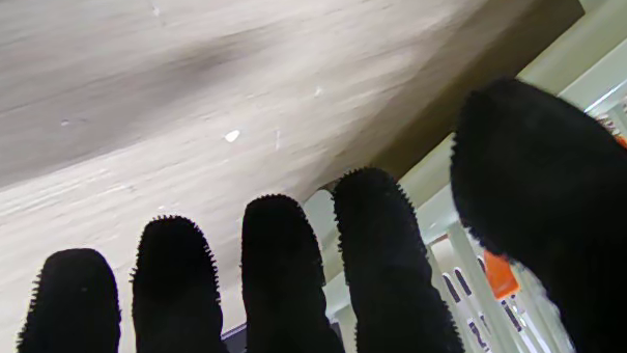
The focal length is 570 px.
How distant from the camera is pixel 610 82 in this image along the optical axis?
0.20 metres

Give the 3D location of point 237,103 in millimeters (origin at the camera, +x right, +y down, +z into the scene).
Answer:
(-26, -24, 197)

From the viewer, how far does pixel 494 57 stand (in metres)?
0.30

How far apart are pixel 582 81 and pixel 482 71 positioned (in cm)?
10.6

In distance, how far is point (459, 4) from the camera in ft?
0.75

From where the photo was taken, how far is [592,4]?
228 millimetres

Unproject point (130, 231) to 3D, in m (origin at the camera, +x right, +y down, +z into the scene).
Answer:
(-0.077, 0.023, 0.234)

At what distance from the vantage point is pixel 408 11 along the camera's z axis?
0.694ft

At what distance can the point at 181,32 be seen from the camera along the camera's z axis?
0.15m

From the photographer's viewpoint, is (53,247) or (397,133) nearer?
(53,247)

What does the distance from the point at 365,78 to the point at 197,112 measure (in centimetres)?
7.9

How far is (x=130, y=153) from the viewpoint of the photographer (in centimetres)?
18.6

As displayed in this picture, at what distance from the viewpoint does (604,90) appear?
0.20 metres

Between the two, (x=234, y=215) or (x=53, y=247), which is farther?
(x=234, y=215)

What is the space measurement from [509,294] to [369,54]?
0.377ft

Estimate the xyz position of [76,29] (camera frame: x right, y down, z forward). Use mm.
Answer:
(-54, -33, 131)

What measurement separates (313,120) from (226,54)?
0.08 m

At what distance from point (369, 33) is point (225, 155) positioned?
0.07 metres

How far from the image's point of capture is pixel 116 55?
5.73 inches

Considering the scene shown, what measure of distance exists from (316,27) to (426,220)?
105 millimetres
